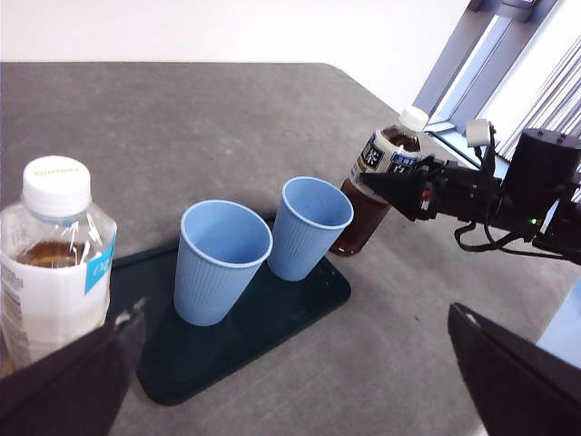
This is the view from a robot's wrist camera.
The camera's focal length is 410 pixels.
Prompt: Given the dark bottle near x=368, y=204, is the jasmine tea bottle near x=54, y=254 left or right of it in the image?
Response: Left.

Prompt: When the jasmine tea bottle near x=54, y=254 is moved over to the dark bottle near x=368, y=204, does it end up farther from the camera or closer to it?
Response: Farther.

